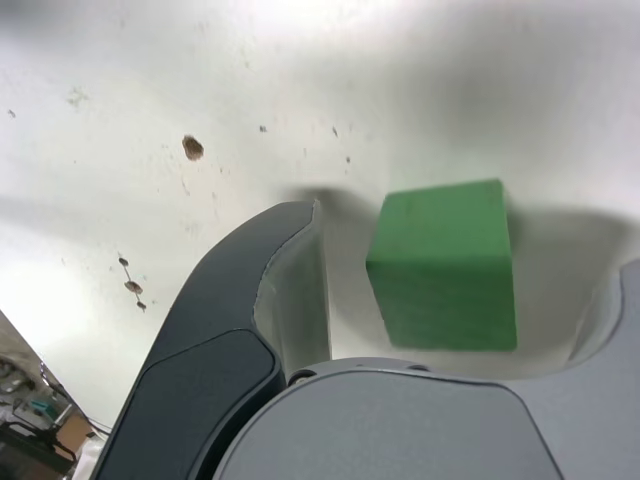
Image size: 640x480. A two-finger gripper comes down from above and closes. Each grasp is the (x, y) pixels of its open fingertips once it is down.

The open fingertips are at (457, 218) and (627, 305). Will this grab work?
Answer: No

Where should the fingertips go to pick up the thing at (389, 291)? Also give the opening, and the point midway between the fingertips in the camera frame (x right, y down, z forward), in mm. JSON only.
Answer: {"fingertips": [[363, 251], [546, 238]], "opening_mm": 62, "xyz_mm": [46, 2, 138]}

